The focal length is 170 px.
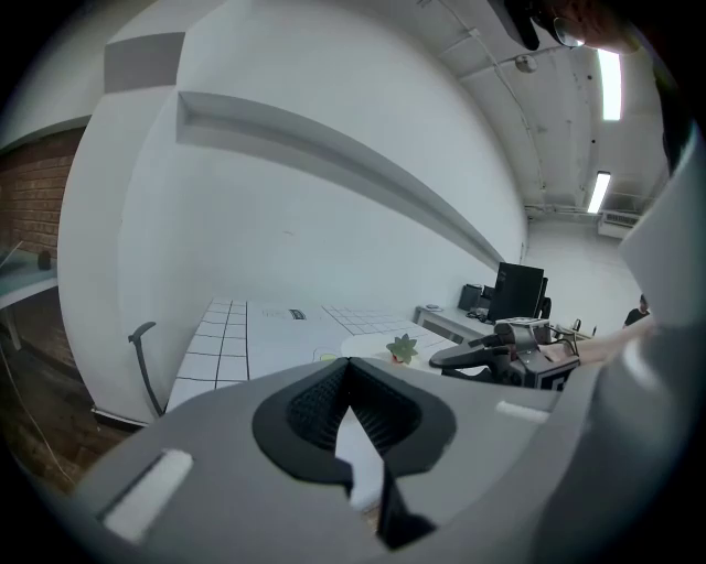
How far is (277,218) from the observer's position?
60.5 cm

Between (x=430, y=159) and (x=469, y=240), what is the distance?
3.082 feet

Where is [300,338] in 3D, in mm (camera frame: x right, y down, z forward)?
(-128, 151, 397)

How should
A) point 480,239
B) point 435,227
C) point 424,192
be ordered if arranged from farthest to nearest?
point 480,239
point 435,227
point 424,192

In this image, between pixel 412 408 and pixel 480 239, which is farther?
pixel 480 239

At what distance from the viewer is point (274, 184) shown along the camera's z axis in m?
0.57

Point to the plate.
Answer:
(371,345)

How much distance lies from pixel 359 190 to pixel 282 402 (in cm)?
84.3

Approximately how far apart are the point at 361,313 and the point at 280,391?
674 millimetres

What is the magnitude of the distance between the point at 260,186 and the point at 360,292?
0.66 m

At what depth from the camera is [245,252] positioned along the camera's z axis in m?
0.57

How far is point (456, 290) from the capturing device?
1385 mm

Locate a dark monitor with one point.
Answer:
[520, 291]

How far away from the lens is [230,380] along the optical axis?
202mm

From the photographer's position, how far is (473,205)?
3.506 ft

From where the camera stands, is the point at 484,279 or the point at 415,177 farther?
the point at 484,279

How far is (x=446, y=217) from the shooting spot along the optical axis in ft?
3.56

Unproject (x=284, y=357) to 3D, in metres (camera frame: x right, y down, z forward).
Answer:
(-0.136, 0.159, 0.305)

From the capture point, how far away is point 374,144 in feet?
1.93
